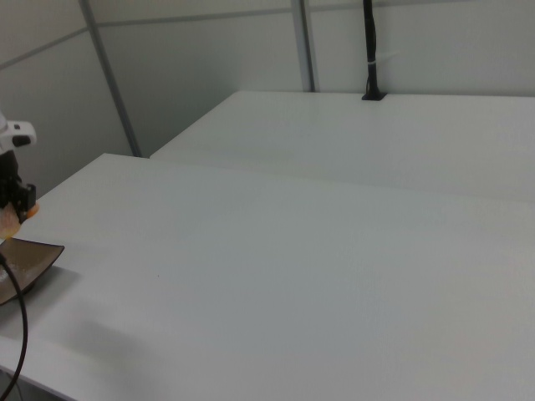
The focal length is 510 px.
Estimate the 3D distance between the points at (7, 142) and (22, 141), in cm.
2.7
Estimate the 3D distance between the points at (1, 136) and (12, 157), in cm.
6.3
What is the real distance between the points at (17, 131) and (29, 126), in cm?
3.5
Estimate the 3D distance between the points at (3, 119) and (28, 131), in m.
0.049
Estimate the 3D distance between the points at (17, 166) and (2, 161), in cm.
4.3
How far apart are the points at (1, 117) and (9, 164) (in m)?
0.098
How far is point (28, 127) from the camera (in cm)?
102.5
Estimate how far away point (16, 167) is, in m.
1.038
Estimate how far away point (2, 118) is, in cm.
98.1
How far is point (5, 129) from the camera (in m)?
0.987
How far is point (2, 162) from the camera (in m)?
1.003
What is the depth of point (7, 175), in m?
1.021
